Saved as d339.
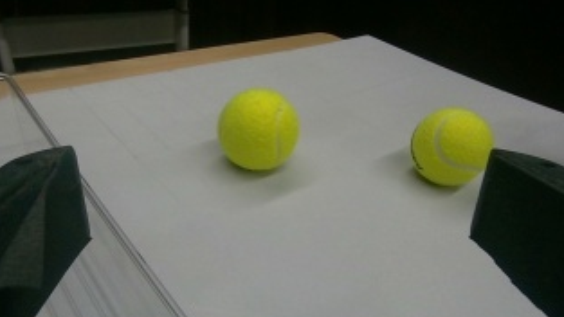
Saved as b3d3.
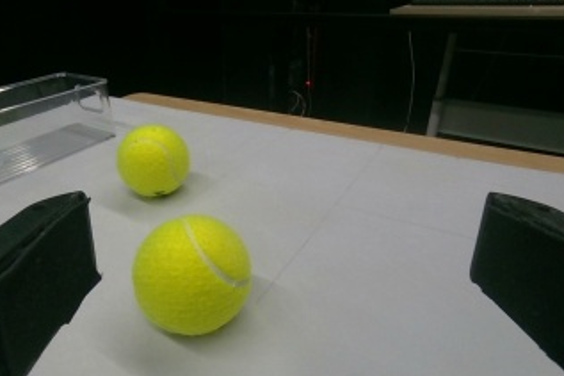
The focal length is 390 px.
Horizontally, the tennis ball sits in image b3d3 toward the left.
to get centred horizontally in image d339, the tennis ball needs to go left.
